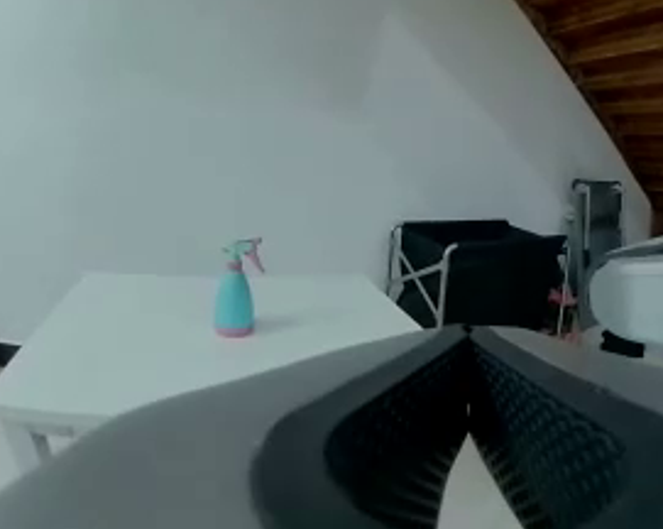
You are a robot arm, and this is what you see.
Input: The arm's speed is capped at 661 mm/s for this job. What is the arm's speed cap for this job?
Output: 661 mm/s
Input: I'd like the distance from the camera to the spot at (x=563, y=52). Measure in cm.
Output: 189
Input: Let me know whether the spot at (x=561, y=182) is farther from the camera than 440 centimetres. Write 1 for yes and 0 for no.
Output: 0
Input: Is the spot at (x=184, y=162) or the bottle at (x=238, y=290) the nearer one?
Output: bottle at (x=238, y=290)
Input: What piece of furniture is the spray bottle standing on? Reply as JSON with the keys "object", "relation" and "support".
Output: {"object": "spray bottle", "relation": "on", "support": "white table"}
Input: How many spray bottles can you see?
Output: Just one
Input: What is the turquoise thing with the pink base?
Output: A spray bottle
